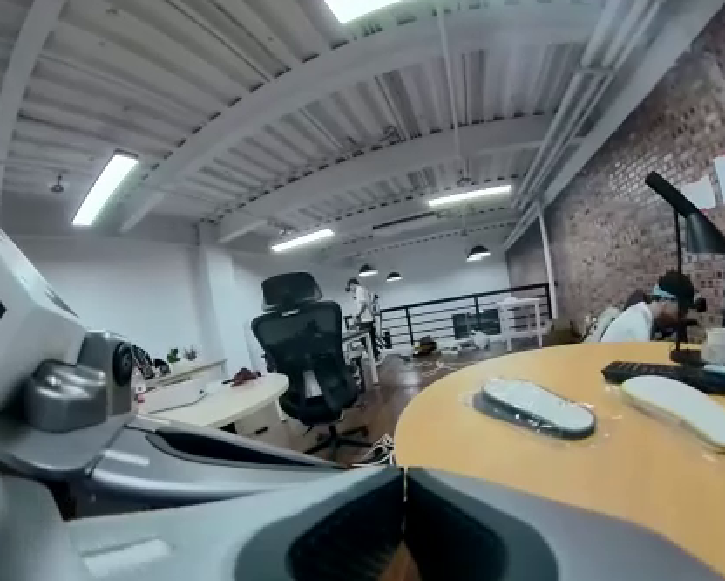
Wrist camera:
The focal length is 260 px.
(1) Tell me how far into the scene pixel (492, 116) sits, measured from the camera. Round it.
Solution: Approx. 9 ft.
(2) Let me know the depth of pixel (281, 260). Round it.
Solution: Approx. 19 ft.
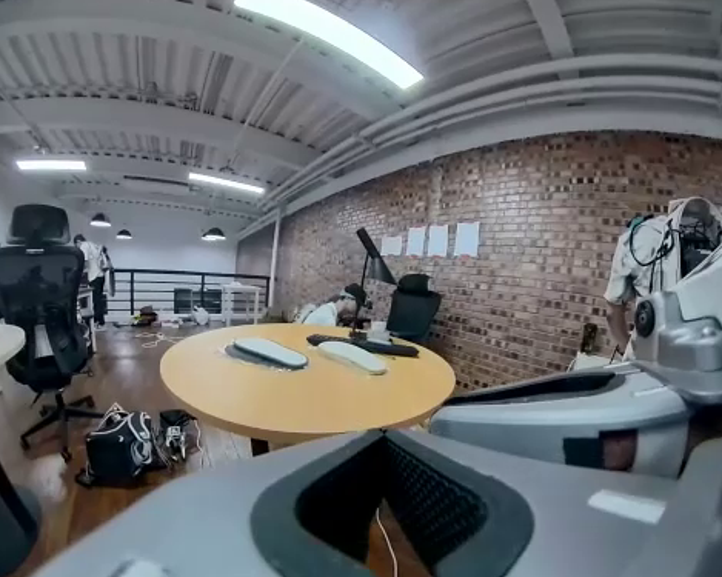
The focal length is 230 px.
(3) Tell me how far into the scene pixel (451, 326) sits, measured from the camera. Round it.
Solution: Approx. 6 ft.
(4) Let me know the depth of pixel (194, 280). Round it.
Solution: Approx. 15 ft.
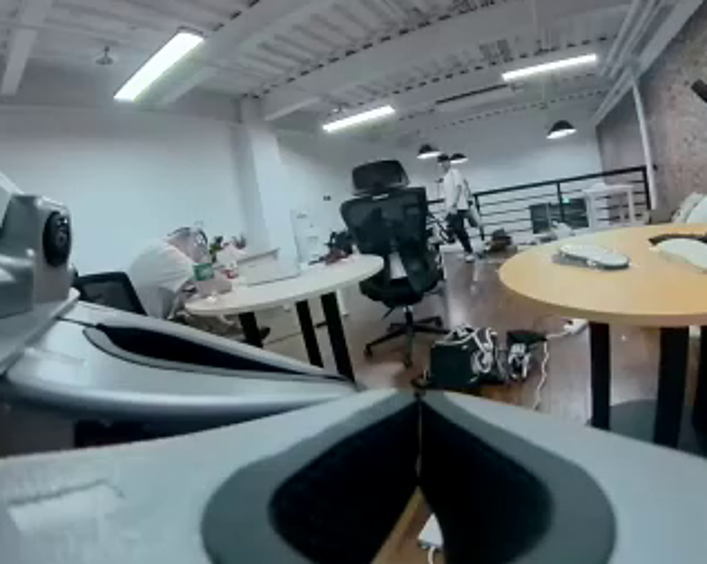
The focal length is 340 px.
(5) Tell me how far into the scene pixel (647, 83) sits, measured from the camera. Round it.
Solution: Approx. 10 ft.
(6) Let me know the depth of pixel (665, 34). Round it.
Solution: Approx. 7 ft.
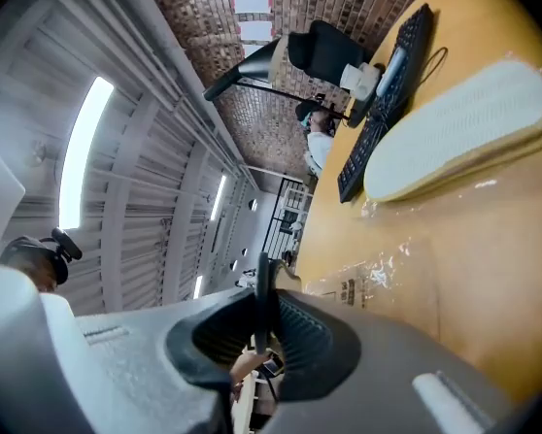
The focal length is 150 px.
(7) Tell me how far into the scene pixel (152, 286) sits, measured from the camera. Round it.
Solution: Approx. 8 ft.
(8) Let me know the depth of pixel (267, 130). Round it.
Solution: Approx. 8 ft.
